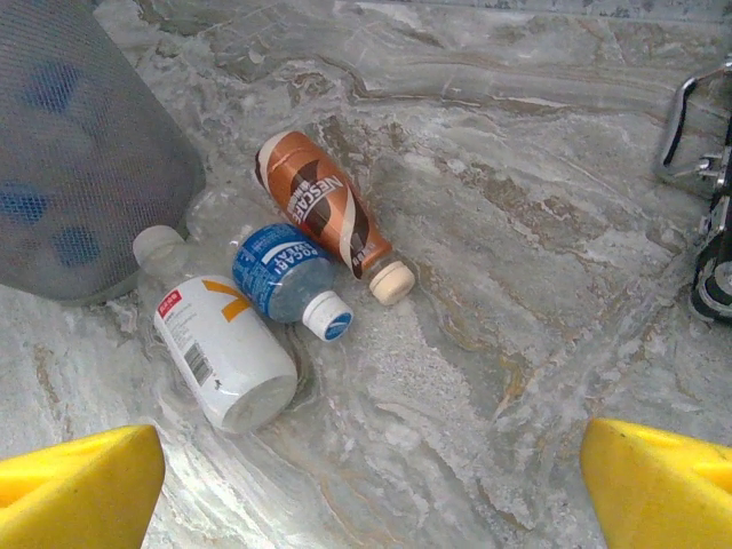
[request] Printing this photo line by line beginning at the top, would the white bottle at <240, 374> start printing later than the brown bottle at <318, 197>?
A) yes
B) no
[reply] A)
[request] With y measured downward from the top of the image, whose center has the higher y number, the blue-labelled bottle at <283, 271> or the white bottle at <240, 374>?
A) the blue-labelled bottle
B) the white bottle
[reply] B)
